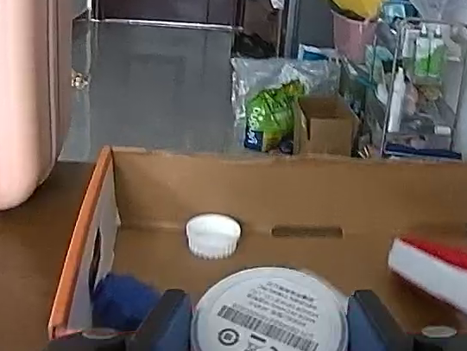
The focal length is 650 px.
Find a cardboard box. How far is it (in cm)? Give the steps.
Location: (325, 127)
Edges: (295, 124), (357, 127)
Size in the image = √((357 - 295)² + (127 - 124)²) = 62 px
Real size ≈ 22.3 cm
Distance = focal length · real size / size in the image = 650 · 22.3 / 62 = 233.8 cm
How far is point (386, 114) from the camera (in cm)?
214.6
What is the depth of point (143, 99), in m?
3.205
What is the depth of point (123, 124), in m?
2.880
